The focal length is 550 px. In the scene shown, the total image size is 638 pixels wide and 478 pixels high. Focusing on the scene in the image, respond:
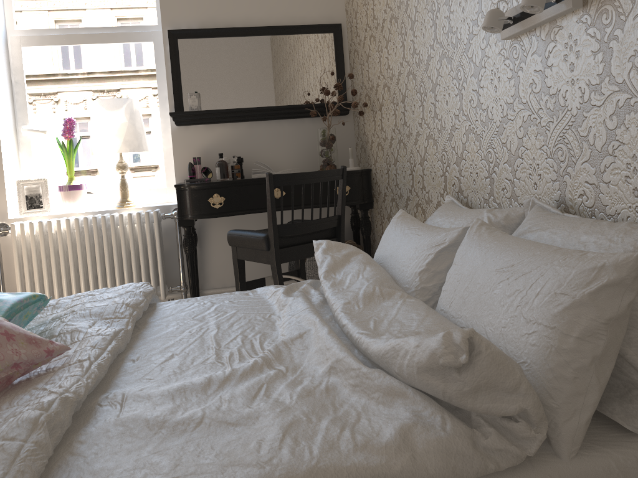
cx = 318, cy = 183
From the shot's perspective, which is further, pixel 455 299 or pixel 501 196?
pixel 501 196

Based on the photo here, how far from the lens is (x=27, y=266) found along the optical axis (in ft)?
9.97

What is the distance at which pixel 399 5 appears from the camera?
2.45m

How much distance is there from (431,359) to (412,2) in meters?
1.80

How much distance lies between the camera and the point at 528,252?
1025mm

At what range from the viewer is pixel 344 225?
266cm

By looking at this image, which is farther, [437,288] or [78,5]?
[78,5]

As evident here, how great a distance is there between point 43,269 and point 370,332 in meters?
2.53

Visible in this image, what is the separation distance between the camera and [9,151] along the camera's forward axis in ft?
10.7

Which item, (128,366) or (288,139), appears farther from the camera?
(288,139)

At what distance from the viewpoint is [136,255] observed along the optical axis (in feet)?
10.4

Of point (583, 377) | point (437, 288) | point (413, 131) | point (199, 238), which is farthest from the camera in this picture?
point (199, 238)

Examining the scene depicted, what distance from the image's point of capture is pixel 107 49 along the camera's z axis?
3.47m

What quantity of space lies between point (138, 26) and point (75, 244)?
4.66 ft

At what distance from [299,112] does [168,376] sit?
7.95ft

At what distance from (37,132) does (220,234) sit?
1.27m

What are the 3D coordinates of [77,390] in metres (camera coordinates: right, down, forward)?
(-0.41, 0.36, 0.94)

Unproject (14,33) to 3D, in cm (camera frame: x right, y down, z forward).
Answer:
(-188, -92, 339)

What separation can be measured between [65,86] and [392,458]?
331 centimetres

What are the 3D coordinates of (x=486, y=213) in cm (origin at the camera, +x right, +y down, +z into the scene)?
(47, 8, 153)

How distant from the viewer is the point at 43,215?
10.7 feet

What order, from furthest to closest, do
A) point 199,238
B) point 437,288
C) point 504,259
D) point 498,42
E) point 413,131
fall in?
point 199,238 → point 413,131 → point 498,42 → point 437,288 → point 504,259

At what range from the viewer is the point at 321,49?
3432 millimetres
